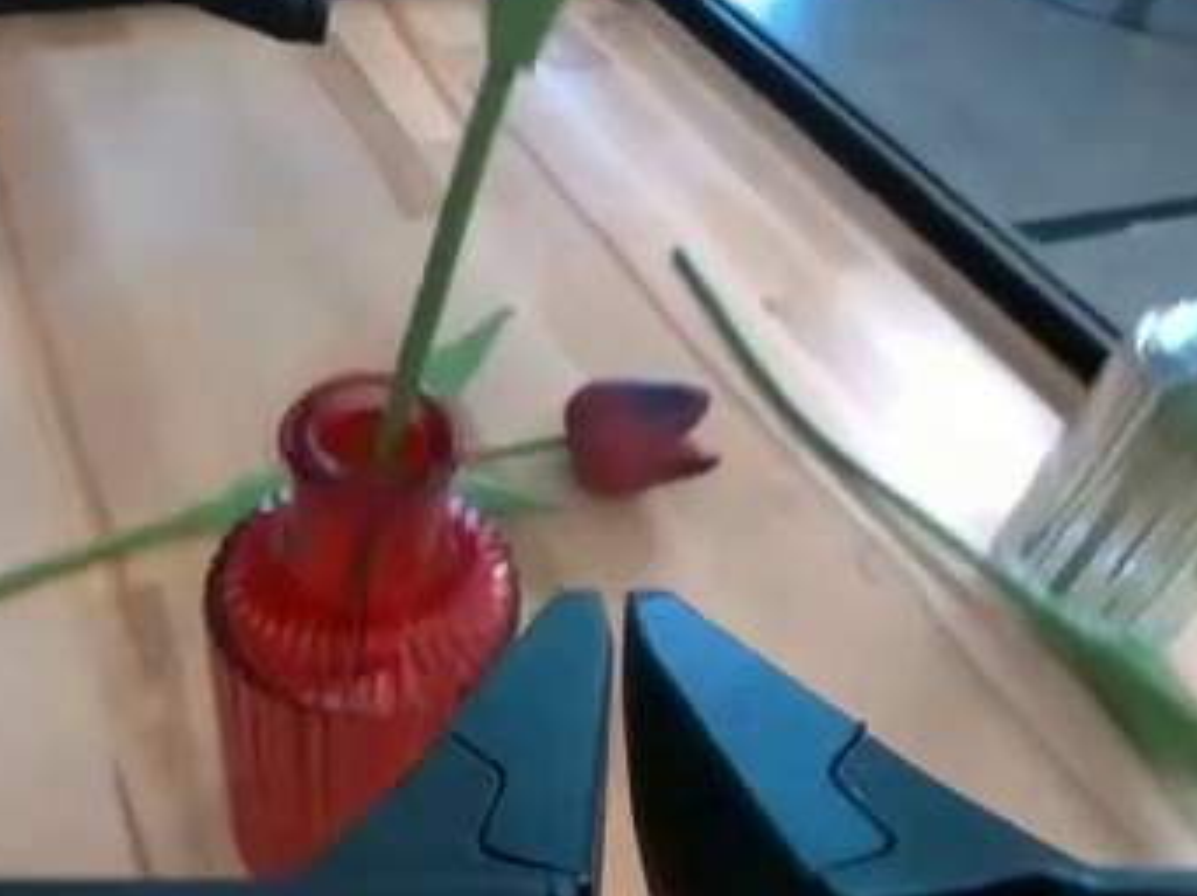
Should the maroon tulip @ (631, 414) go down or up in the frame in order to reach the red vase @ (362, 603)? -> down
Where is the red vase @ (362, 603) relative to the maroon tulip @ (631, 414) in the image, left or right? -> left
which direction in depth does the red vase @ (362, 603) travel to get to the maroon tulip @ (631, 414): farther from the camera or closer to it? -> farther
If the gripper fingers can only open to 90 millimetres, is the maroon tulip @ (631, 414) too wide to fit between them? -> no
